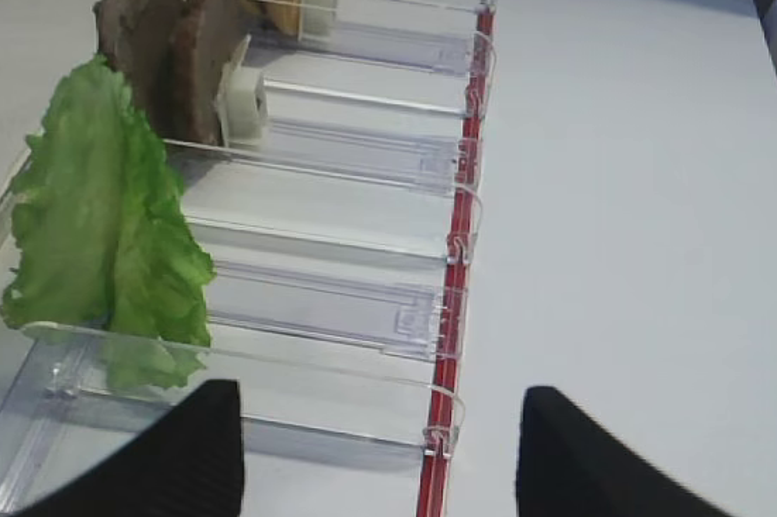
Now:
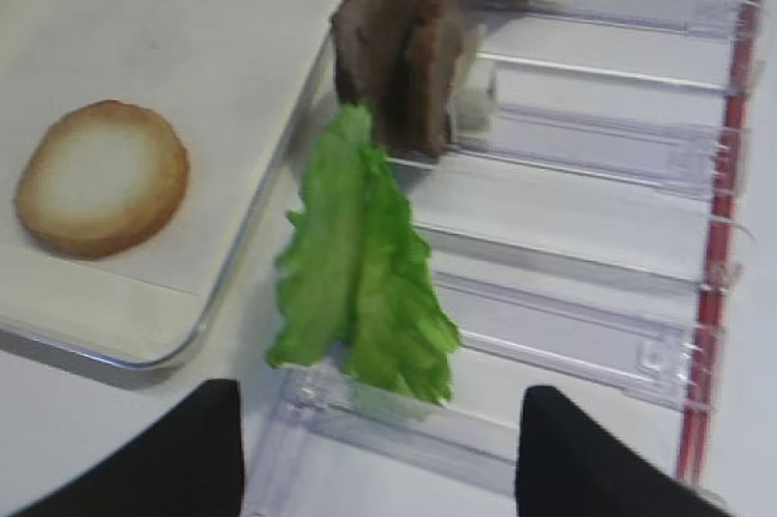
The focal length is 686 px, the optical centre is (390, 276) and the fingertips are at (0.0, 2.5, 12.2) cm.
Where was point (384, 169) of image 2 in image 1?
[139, 120]
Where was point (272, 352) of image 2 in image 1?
[9, 298]
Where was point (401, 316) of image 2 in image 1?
[155, 262]
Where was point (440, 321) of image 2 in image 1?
[195, 255]
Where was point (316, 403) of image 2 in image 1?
[67, 392]
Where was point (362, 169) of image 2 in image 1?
[117, 123]
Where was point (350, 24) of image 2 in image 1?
[114, 12]
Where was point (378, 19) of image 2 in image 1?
[143, 15]
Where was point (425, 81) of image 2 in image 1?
[188, 65]
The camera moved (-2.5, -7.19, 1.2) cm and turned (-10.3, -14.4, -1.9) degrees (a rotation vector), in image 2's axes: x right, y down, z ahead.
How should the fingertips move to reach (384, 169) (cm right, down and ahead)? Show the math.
In image 1: (139, 120)
Lens distortion: small
Corrected for the turn = (139, 120) rotated by (10.3, 14.4, 1.9) degrees = (320, -9)
Parallax in y = -9 - 169 = -178 px
Pixels from centre = -9 - 276 = -285 px
Depth = (focal length * move down - pixels from centre * move ahead) / parallax = (686 * (-7.19) - (-285) * 1.2) / (-178) = (-4932.34 - (-342)) / (-178) = -4590.34 / (-178) = 25.8 cm
Right of the camera = (x - centre x) * depth / focal length = (384 - 390) * 25.8 / 686 = -0.2 cm
Down from the camera = (y - centre y) * depth / focal length = (169 - 276) * 25.8 / 686 = -4.0 cm
From the fingertips = (right, down, depth) - fingertips = (-0.2, -4.0, 25.8) - (0.0, 2.5, 12.2) = (-0.2, -6.5, 13.6) cm
Between the fingers? no
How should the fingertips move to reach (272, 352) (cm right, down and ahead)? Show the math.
In image 1: (9, 298)
Lens distortion: small
Corrected for the turn = (9, 298) rotated by (10.3, 14.4, 1.9) degrees = (210, 168)
Parallax in y = 168 - 352 = -184 px
Pixels from centre = 168 - 276 = -108 px
Depth = (focal length * move down - pixels from centre * move ahead) / parallax = (686 * (-7.19) - (-108) * 1.2) / (-184) = (-4932.34 - (-129.6)) / (-184) = -4802.74 / (-184) = 26.1 cm
Right of the camera = (x - centre x) * depth / focal length = (272 - 390) * 26.1 / 686 = -4.5 cm
Down from the camera = (y - centre y) * depth / focal length = (352 - 276) * 26.1 / 686 = 2.9 cm
From the fingertips = (right, down, depth) - fingertips = (-4.5, 2.9, 26.1) - (0.0, 2.5, 12.2) = (-4.5, 0.4, 13.9) cm
Between the fingers? no
